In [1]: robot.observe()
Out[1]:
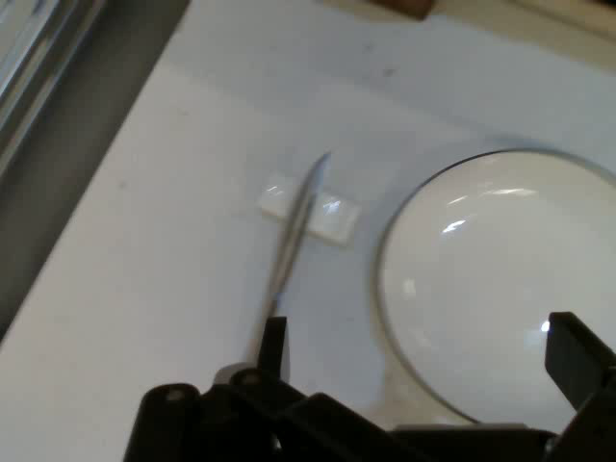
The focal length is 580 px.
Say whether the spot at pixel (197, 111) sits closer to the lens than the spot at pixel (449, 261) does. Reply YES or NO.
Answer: NO
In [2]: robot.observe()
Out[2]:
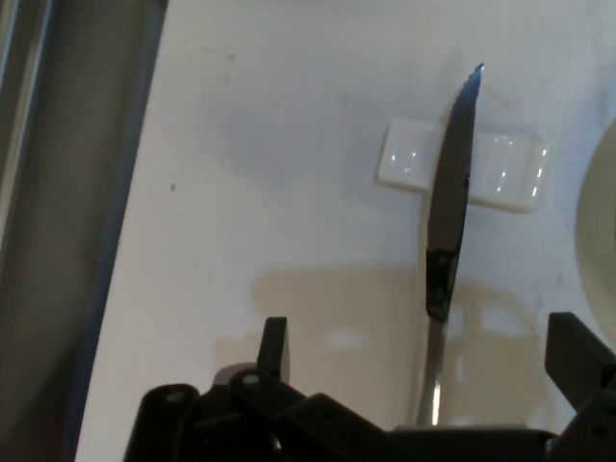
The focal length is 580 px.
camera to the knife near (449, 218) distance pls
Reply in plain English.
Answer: The knife near (449, 218) lies at roughly 11.1 inches from the camera.
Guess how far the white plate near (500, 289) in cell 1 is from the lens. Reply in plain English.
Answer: Judging by eye, the white plate near (500, 289) in cell 1 is 15.8 inches from the camera.
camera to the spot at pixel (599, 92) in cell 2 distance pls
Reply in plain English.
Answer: The distance between the lens and the spot at pixel (599, 92) in cell 2 is 10.9 inches.
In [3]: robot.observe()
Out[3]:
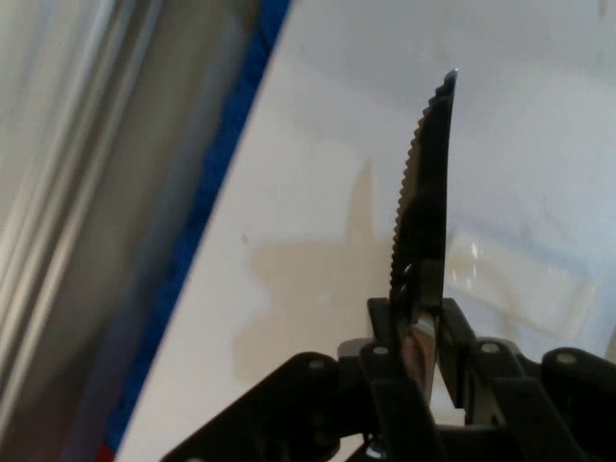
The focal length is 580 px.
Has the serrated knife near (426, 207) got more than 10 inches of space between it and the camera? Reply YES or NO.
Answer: NO
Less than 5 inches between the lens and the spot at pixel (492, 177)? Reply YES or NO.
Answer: NO
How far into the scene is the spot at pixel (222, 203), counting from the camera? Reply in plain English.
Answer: Along the camera's viewing axis, the spot at pixel (222, 203) is 14.4 inches out.
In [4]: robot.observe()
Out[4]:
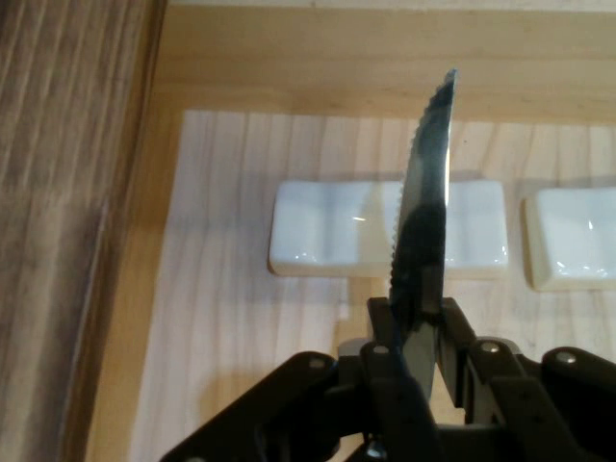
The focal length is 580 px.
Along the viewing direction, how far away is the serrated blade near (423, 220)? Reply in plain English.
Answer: In this image, the depth of the serrated blade near (423, 220) is roughly 6.5 inches.
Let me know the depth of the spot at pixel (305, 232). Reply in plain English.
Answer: The distance between the camera and the spot at pixel (305, 232) comes out to 10.6 inches.
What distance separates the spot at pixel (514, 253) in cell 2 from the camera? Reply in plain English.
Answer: The camera depth at the spot at pixel (514, 253) in cell 2 is 11.2 inches.
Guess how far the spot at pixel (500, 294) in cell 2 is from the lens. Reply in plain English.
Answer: The range from the camera to the spot at pixel (500, 294) in cell 2 is 11.2 inches.
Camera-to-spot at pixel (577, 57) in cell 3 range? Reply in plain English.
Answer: The spot at pixel (577, 57) in cell 3 lies at roughly 12.1 inches from the camera.
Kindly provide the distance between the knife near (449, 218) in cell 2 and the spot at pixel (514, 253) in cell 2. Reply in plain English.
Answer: Straight-line distance, the knife near (449, 218) in cell 2 to the spot at pixel (514, 253) in cell 2: 1.4 inches.
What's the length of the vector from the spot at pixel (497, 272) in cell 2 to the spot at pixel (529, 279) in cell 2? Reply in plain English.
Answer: The distance of the spot at pixel (497, 272) in cell 2 from the spot at pixel (529, 279) in cell 2 is about 0.6 inches.
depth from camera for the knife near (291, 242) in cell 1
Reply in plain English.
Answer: From the lens, the knife near (291, 242) in cell 1 is about 17.0 inches away.
